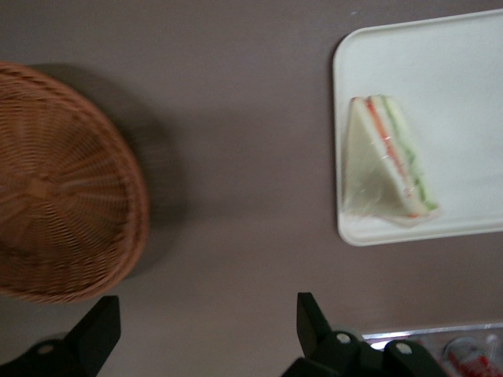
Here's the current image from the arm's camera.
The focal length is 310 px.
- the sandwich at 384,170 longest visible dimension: 15.5 cm
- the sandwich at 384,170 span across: 8.8 cm
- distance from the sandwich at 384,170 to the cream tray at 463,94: 12.6 cm
